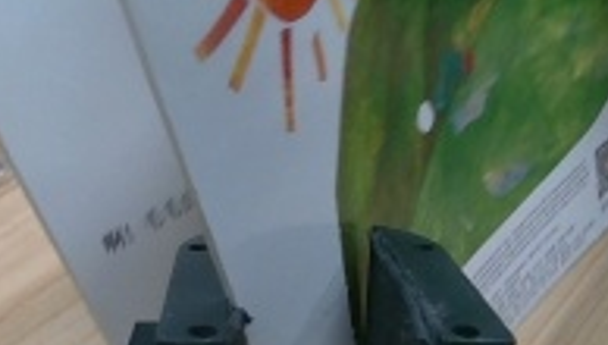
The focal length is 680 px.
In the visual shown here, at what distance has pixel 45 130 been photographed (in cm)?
10.6

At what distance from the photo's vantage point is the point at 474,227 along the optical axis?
0.149 meters

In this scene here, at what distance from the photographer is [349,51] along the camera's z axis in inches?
3.70

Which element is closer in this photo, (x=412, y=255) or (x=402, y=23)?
(x=412, y=255)

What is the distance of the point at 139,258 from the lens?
0.123 meters

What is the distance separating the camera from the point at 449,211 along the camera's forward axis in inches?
5.26

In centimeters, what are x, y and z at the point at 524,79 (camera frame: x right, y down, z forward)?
(4.7, -1.9, 15.5)

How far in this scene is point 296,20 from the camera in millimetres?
85

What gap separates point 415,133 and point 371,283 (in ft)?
0.087

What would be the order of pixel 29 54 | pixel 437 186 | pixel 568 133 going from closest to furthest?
pixel 29 54
pixel 437 186
pixel 568 133

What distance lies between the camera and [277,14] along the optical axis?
0.082 meters

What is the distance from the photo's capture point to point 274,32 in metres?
0.082

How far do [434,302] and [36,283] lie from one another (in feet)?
0.539

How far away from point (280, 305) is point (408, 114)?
0.040 meters

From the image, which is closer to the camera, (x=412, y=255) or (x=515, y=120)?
(x=412, y=255)

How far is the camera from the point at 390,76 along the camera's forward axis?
11.9 cm

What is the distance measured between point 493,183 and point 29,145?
3.79 inches

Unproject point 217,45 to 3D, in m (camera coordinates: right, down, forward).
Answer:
(-0.010, -0.014, 0.077)

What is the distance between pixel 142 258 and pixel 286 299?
0.146 ft

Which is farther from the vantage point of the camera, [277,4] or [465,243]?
[465,243]

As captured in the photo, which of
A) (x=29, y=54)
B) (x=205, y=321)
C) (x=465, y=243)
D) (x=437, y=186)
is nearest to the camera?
(x=205, y=321)

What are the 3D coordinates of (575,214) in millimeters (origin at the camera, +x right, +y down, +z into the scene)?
(71, 12, 186)

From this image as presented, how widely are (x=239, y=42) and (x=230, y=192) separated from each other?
0.056 feet
